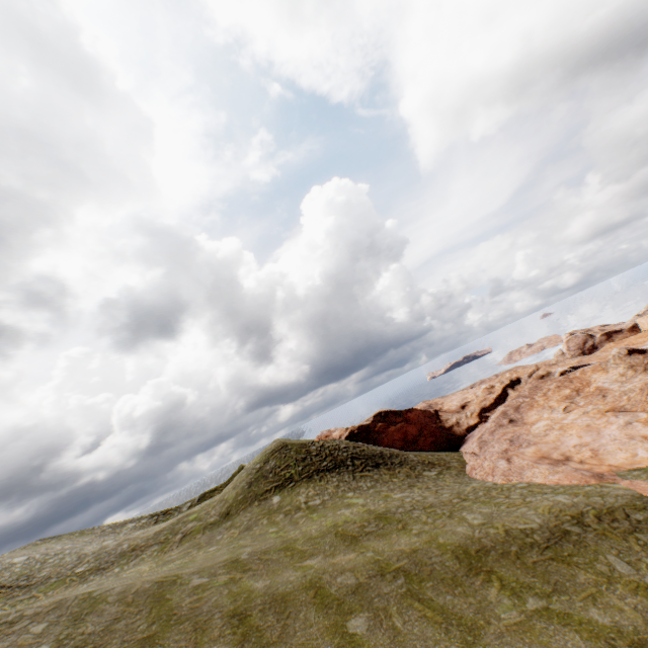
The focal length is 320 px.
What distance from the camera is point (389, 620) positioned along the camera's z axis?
11.4 m

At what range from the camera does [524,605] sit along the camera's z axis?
36.3ft

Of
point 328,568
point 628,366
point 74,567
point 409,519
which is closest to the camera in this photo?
point 328,568

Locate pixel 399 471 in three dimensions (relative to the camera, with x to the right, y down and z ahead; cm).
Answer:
(776, 1515, 3331)

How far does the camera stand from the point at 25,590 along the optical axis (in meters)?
26.9

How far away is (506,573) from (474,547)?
6.60ft

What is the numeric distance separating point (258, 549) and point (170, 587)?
5.51 metres

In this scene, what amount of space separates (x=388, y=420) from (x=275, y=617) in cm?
4135

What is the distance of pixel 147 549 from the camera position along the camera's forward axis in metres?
29.7

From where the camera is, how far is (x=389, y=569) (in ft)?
46.9

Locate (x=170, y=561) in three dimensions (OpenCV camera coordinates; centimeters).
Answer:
(-1174, 1817, 2480)

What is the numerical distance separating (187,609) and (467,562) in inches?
474

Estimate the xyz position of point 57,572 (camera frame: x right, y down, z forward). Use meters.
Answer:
(-23.74, 22.12, 28.83)

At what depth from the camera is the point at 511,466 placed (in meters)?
26.6

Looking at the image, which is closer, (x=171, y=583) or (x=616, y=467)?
(x=171, y=583)

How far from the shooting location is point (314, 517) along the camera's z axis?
81.3 ft

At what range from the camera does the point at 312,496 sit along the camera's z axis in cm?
2972

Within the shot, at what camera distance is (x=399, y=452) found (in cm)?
3981

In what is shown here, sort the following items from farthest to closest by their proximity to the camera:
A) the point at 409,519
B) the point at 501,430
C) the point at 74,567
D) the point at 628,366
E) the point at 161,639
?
1. the point at 628,366
2. the point at 501,430
3. the point at 74,567
4. the point at 409,519
5. the point at 161,639

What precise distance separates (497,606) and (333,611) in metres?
5.86

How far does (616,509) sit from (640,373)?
33.7 m

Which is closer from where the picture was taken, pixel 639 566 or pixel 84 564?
pixel 639 566

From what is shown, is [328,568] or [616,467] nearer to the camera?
[328,568]
